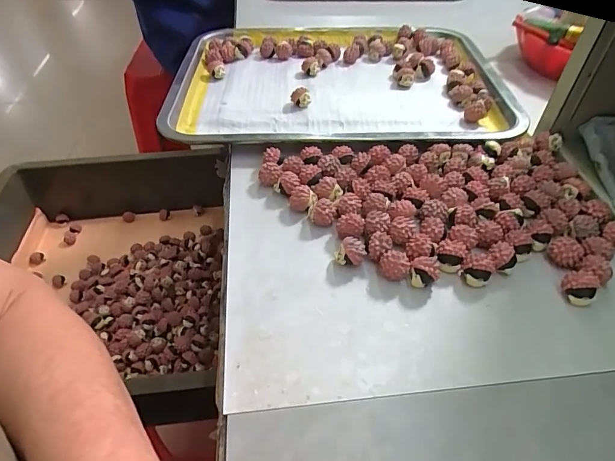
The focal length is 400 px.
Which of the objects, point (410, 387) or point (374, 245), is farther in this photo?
point (374, 245)

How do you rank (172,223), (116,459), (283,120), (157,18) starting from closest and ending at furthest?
(116,459)
(283,120)
(172,223)
(157,18)

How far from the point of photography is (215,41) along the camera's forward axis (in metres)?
0.525

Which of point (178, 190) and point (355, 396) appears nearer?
point (355, 396)

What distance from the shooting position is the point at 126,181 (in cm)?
75.2

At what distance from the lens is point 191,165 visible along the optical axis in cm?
70.6

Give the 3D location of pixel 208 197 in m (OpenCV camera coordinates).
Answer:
(-0.185, -0.063, 0.743)

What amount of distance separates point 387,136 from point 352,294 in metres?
0.167

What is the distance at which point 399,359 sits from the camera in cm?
23.5

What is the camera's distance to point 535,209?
12.01 inches

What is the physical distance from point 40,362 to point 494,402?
245 millimetres

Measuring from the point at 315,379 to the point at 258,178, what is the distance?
18.2 cm

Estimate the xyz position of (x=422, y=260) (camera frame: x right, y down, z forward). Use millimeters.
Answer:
(76, 20, 262)

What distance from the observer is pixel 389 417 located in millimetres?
213

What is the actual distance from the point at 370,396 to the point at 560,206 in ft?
0.677

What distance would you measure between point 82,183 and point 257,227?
0.596 metres

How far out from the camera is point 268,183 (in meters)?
0.338

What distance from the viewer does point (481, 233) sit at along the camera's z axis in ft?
0.932

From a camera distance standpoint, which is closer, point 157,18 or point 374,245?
point 374,245

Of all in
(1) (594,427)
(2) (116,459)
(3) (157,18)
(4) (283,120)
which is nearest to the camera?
(2) (116,459)

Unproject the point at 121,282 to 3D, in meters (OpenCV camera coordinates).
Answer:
(-0.283, 0.078, 0.604)

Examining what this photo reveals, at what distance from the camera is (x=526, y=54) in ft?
1.577

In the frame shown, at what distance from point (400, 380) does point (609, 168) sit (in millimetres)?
250
